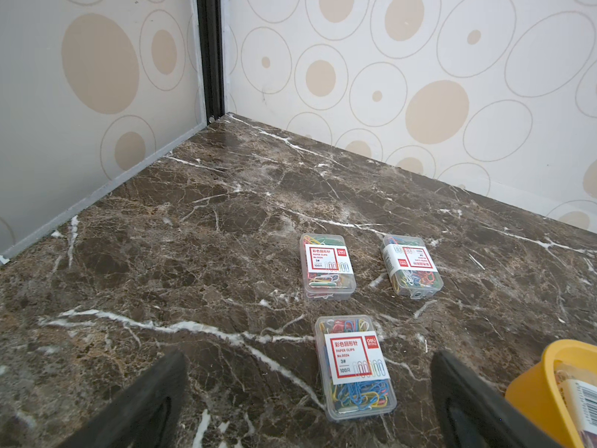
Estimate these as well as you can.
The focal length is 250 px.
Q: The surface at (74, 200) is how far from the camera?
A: 13.5 inches
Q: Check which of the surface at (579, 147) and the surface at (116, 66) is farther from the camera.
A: The surface at (579, 147)
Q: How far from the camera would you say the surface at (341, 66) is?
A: 17.9 inches
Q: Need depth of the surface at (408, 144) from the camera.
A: 19.6 inches
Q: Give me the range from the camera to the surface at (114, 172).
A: 15.2 inches
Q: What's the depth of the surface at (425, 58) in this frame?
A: 16.3 inches
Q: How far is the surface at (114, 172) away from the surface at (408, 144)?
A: 20.3 inches
